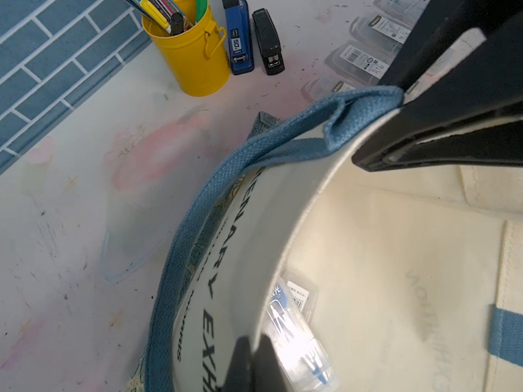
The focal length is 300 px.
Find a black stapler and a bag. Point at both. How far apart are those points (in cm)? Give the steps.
Black stapler: at (267, 42), depth ≈ 44.9 cm
Bag: at (393, 276), depth ≈ 23.9 cm
Difference across the image ≈ 26.6 cm
Depth difference = 44.9 − 23.9 = 21.0 cm
Total distance = √(difference across the image² + depth difference²) = √(26.6² + 21.0²) = 33.9 cm
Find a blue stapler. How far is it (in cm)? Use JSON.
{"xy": [239, 36], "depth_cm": 46.6}
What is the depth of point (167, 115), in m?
0.492
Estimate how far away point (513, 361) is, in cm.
22.3
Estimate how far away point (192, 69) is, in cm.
44.2
